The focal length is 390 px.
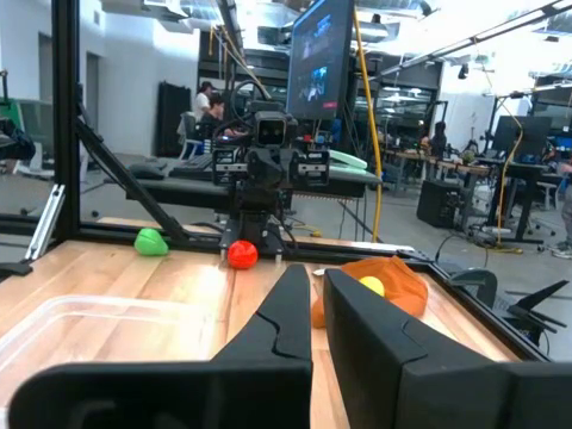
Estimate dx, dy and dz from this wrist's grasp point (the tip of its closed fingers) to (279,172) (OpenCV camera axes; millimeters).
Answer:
(-17, -80, 450)

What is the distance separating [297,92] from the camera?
4.348 ft

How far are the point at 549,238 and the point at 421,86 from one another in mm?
2502

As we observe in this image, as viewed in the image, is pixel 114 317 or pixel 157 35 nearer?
pixel 114 317

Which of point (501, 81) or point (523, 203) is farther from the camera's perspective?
point (501, 81)

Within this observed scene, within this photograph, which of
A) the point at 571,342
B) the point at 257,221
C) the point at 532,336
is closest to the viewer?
the point at 257,221

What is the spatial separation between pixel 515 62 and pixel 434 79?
97.7 cm

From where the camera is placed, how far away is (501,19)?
4.04 metres

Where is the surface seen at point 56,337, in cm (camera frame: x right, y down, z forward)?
(-26.5, 14.2, 43.1)

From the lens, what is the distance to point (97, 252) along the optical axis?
68.8 centimetres

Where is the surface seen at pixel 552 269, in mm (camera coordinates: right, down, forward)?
(2518, 525, 3710)

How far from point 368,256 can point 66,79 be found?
26.35 inches

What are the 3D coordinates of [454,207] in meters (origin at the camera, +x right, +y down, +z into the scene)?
(1.992, -0.077, 4.634)

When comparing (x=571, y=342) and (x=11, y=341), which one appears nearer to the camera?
(x=11, y=341)

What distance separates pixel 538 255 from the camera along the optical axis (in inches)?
162.73

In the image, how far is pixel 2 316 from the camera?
458 mm

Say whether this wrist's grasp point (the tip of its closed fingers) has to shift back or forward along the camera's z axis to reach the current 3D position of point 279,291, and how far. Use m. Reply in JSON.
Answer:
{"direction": "back", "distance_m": 0.022}

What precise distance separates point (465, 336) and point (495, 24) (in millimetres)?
4570

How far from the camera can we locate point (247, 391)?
0.117ft

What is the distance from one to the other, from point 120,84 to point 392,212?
157.05 inches

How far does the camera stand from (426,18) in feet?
15.60

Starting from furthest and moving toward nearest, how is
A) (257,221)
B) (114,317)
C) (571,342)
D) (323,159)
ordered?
(571,342) → (257,221) → (323,159) → (114,317)

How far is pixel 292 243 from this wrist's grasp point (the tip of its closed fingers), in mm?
719

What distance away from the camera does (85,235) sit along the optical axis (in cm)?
73.7

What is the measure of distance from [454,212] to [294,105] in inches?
152.31

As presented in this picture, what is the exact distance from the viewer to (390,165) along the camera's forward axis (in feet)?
18.38

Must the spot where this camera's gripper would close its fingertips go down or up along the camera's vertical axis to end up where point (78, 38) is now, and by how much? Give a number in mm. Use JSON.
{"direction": "up", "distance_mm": 327}
